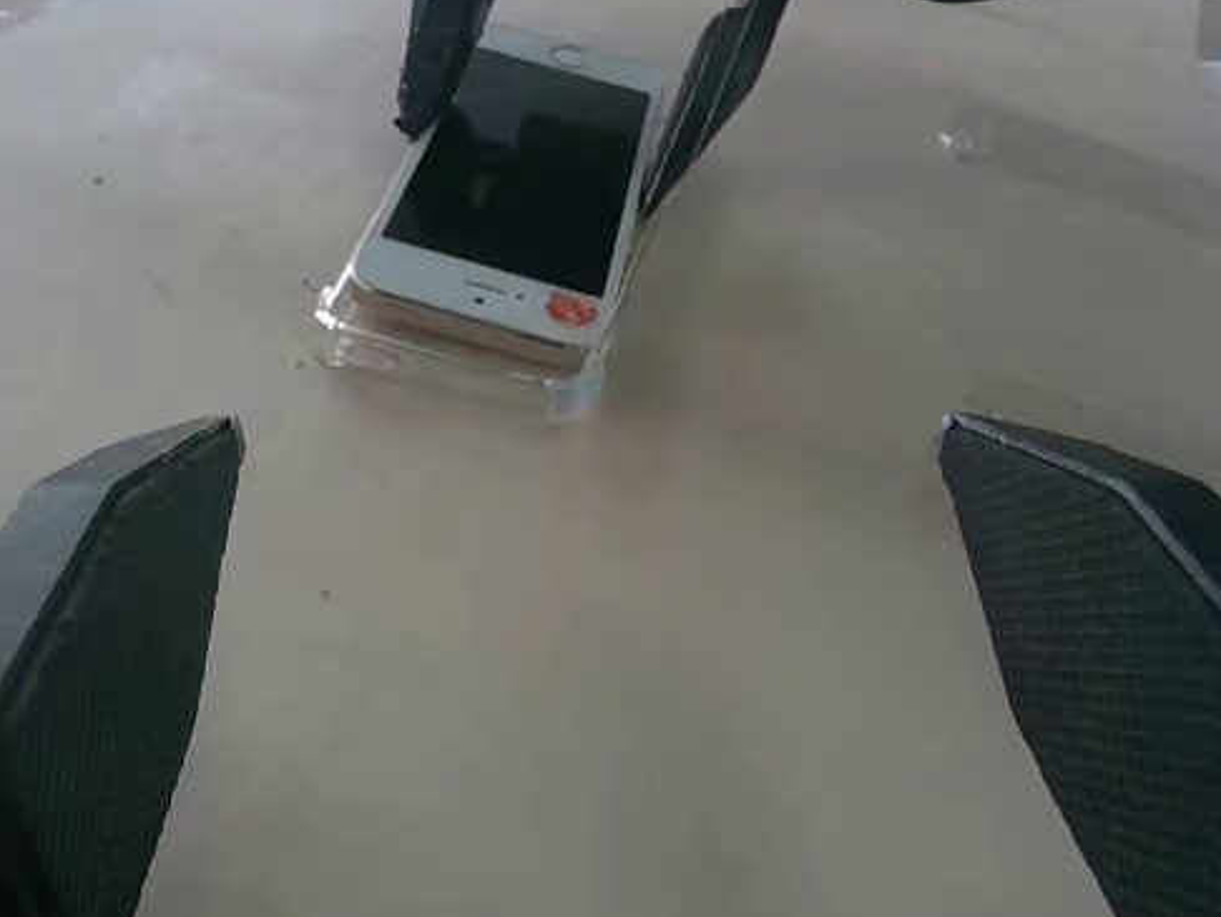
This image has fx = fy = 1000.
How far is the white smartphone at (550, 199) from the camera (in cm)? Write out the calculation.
Real span ≈ 5.5 cm
Edge pixels: (408, 159), (635, 223)
Apparent span = sqrt((635 - 408)^2 + (223 - 159)^2) = 236 px
Distance from the camera = focal length * real span / apparent span = 1000 * 5.5 / 236 = 23.3 cm
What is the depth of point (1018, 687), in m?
0.086
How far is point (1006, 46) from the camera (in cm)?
35.5
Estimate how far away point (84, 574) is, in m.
0.067
